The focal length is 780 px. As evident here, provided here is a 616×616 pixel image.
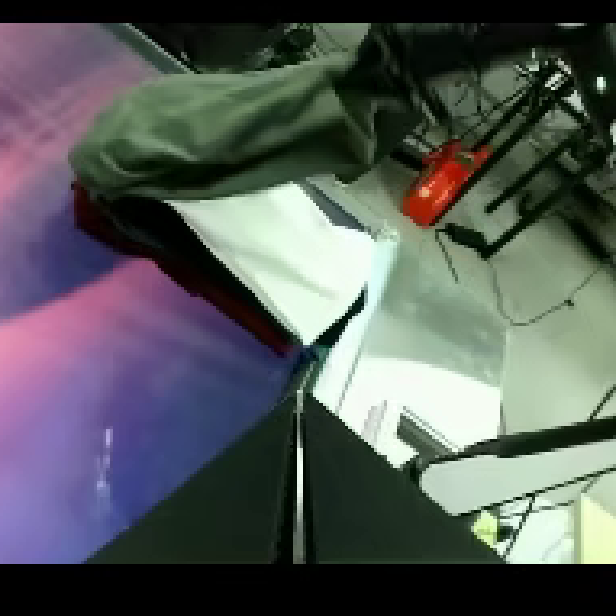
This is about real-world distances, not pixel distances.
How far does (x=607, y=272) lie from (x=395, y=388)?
299.5 cm

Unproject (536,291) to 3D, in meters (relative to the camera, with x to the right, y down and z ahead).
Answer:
(0.934, -0.066, 3.179)

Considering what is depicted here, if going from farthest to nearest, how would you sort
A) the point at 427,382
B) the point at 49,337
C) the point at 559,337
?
the point at 559,337
the point at 427,382
the point at 49,337

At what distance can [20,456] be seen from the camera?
2.225 ft

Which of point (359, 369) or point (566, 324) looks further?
point (566, 324)

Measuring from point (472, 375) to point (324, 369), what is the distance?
11.47 inches

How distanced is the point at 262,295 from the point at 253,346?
0.214 feet

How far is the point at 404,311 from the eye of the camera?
3.743 feet

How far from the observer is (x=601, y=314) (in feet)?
11.150

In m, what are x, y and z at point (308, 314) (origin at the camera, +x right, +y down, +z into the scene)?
(0.000, 0.008, 0.918)

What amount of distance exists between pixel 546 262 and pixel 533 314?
0.423 meters

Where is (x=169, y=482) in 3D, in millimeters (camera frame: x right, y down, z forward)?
(-135, 169, 751)

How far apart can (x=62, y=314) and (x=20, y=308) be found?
0.042 metres

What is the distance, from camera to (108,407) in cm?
75.8

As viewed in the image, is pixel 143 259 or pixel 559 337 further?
pixel 559 337

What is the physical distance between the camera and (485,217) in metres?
3.269

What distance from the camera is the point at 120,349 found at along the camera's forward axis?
0.808m

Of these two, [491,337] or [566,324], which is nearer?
[491,337]

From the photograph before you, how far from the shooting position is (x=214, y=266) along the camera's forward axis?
91.9 centimetres

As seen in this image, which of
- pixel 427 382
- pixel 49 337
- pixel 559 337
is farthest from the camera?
pixel 559 337

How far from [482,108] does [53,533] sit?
3.375m

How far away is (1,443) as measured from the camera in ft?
2.215

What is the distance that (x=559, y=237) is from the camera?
11.838 ft
